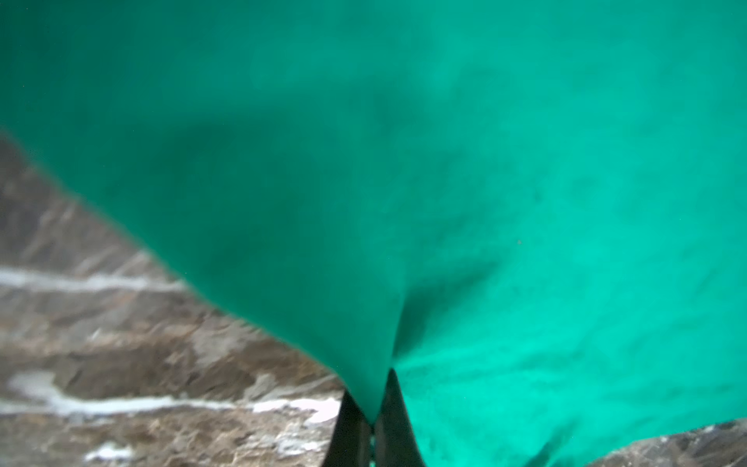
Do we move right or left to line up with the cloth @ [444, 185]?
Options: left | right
right
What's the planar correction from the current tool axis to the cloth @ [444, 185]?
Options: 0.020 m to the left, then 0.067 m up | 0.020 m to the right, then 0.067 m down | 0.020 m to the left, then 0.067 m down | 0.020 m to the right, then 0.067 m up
0.020 m to the right, then 0.067 m up
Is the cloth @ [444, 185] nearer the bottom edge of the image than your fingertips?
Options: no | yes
no
